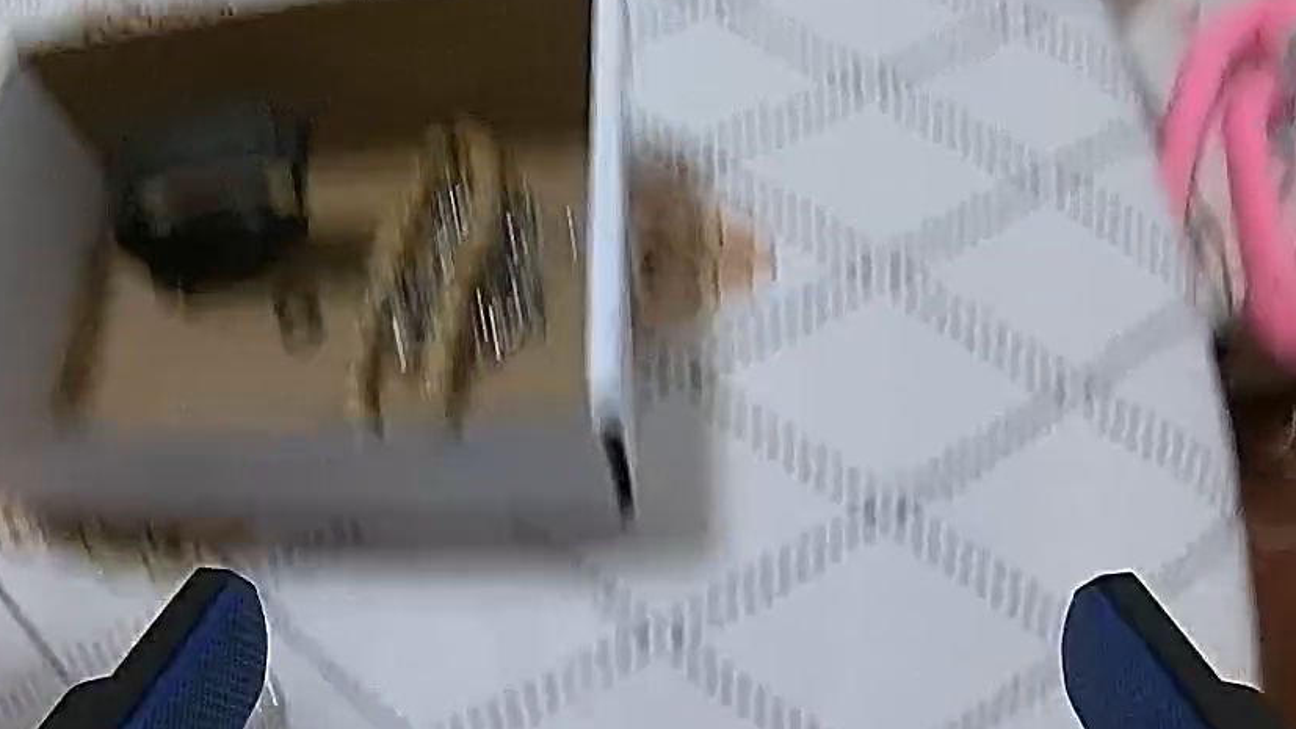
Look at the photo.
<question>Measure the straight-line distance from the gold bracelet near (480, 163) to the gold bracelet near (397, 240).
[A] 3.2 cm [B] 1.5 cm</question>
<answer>A</answer>
